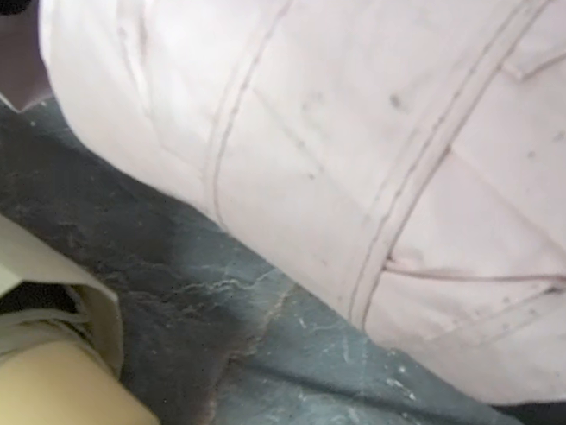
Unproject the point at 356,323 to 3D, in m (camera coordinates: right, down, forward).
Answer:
(0.012, 0.016, 0.091)

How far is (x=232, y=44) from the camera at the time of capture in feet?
0.282

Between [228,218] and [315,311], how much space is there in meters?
0.036

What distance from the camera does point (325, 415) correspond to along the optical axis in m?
0.118

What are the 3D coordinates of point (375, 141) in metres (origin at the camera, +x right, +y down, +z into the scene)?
(0.013, -0.009, 0.077)

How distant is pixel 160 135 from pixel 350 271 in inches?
1.39

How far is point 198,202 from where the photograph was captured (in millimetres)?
100

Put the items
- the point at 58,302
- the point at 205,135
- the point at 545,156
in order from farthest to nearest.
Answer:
the point at 58,302 → the point at 205,135 → the point at 545,156

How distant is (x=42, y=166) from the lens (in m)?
0.156

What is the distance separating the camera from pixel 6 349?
103 mm

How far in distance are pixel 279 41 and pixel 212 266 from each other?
0.205 ft

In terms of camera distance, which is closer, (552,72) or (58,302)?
(552,72)

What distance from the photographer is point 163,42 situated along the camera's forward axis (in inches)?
3.58

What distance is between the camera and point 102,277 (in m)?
0.144

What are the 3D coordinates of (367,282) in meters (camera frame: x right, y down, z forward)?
(0.012, 0.009, 0.081)

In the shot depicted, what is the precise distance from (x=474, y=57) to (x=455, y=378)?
0.042 meters

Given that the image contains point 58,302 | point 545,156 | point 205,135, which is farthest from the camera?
point 58,302

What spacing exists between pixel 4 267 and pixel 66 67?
0.031m

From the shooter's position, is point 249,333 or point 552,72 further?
point 249,333

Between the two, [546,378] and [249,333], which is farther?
[249,333]

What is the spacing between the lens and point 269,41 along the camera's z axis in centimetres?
8.4

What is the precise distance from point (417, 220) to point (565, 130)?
0.022 meters

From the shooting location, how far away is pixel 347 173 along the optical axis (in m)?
0.078
